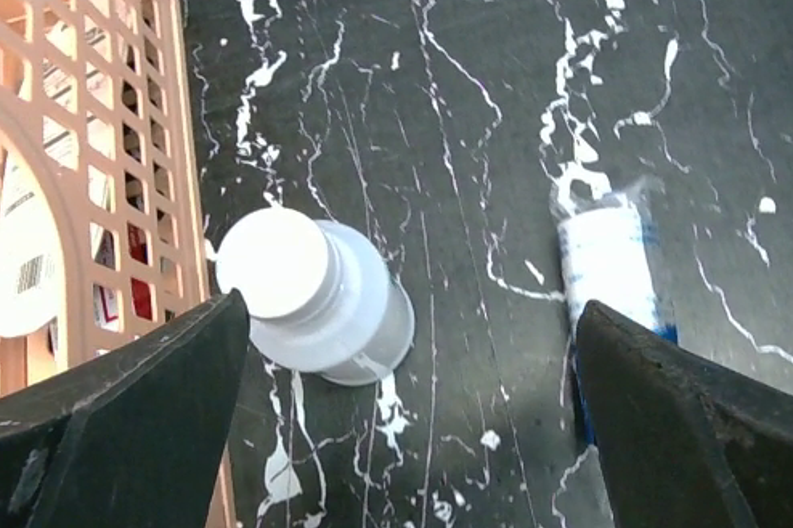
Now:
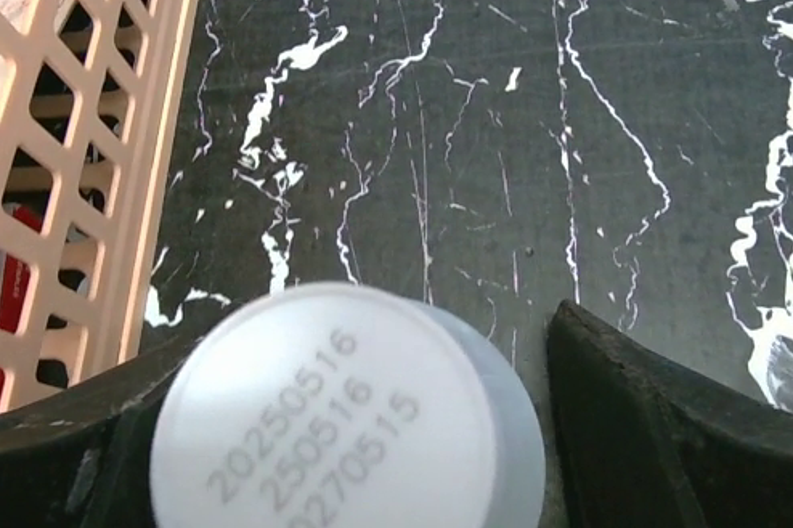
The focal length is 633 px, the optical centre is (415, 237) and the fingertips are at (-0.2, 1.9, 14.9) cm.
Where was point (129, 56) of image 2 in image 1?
[155, 103]
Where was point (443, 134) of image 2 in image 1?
[359, 106]
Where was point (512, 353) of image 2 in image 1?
[423, 225]
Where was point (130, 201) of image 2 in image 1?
[181, 190]
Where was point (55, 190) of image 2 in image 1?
[144, 191]
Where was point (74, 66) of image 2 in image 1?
[134, 119]
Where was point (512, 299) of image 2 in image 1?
[417, 194]
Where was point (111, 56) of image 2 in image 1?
[149, 107]
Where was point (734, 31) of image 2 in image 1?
out of view
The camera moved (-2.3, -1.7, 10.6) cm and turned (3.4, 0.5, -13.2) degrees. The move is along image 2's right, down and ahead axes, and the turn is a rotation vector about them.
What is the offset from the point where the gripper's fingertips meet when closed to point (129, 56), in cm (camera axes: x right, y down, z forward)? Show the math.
In image 1: (155, 103)
Lens distortion: small
Without the rotation = (155, 103) rotated by (-3.4, -0.5, 13.2) degrees = (185, 85)
Shift in x = 185 − 129 = 56 px
Pixels from centre = 185 − 415 = -230 px
Depth = (focal length × move right − pixels from centre × move ahead) / shift = (633 × (-2.3) − (-230) × 10.6) / 56 = (-1455.9 − (-2438)) / 56 = 982.1 / 56 = 17.5 cm
Right of the camera = (x − centre x) × depth / focal length = (129 − 415) × 17.5 / 633 = -7.9 cm
Down from the camera = (y − centre y) × depth / focal length = (56 − 237) × 17.5 / 633 = -5.0 cm
Offset = (right, down, depth) − fingertips = (-7.9, -5.0, 17.5) − (-0.2, 1.9, 14.9) = (-7.7, -6.9, 2.6) cm
If I closed now, would that point be between the fingertips? no
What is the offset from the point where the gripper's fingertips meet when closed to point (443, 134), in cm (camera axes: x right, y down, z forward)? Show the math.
In image 1: (359, 106)
Lens distortion: small
Without the rotation = (359, 106) rotated by (-3.4, -0.5, 13.2) degrees = (381, 135)
Shift in x = 381 − 443 = -62 px
Pixels from centre = 381 − 415 = -34 px
Depth = (focal length × move right − pixels from centre × move ahead) / shift = (633 × (-2.3) − (-34) × 10.6) / (-62) = (-1455.9 − (-360.4)) / (-62) = -1095.5 / (-62) = 17.7 cm
Right of the camera = (x − centre x) × depth / focal length = (443 − 415) × 17.7 / 633 = 0.8 cm
Down from the camera = (y − centre y) × depth / focal length = (134 − 237) × 17.7 / 633 = -2.9 cm
Offset = (right, down, depth) − fingertips = (0.8, -2.9, 17.7) − (-0.2, 1.9, 14.9) = (1.0, -4.8, 2.8) cm
If I closed now, would that point be between the fingertips? no
